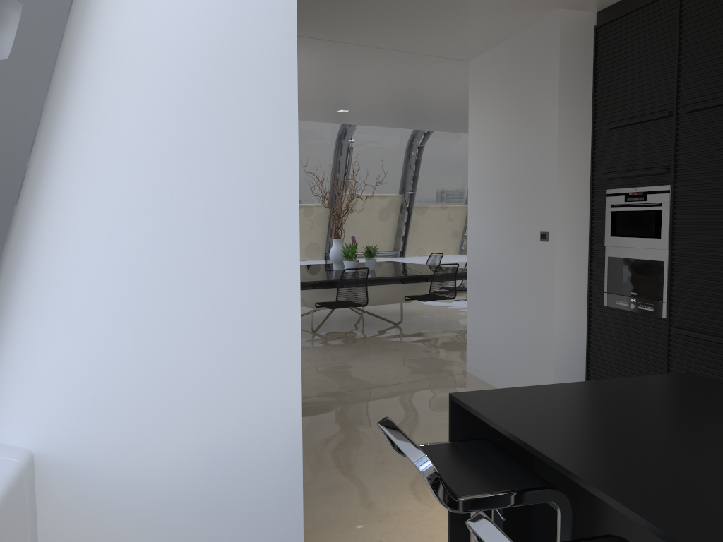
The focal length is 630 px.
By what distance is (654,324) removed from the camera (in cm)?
393

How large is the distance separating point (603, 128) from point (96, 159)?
3402mm

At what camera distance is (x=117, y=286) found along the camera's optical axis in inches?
90.0

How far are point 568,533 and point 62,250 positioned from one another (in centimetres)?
188

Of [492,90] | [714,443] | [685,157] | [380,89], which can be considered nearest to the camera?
[714,443]

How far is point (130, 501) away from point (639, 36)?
390cm

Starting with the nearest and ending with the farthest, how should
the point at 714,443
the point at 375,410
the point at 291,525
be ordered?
the point at 714,443 → the point at 291,525 → the point at 375,410

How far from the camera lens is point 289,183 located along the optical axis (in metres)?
2.41

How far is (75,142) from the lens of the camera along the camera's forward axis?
7.26 feet

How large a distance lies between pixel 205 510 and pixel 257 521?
0.21m

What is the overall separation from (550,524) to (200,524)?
1307mm

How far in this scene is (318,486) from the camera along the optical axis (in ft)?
11.2

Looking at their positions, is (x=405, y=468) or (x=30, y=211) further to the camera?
(x=405, y=468)

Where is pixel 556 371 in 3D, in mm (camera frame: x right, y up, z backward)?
(1410, -729, -4539)

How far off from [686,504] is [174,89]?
2.03 metres

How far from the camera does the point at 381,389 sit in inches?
212

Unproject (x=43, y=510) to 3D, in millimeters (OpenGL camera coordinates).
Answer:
(-1159, -873, -2281)

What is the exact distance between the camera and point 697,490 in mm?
1376

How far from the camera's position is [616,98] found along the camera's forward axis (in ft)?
13.9

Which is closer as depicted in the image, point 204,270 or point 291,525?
point 204,270

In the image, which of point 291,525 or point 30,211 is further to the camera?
point 291,525

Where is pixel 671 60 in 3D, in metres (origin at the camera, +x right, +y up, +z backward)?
(1.85, 1.26, -3.74)

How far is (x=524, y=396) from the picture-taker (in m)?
2.12
